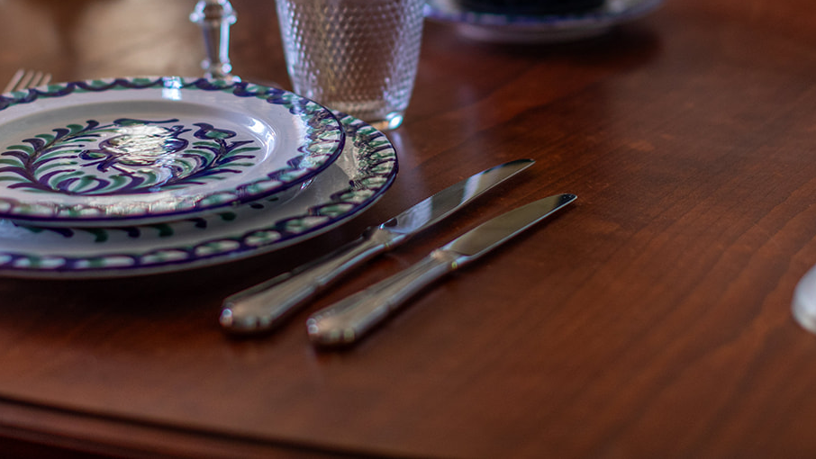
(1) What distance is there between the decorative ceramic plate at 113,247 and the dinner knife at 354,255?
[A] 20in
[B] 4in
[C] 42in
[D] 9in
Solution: B
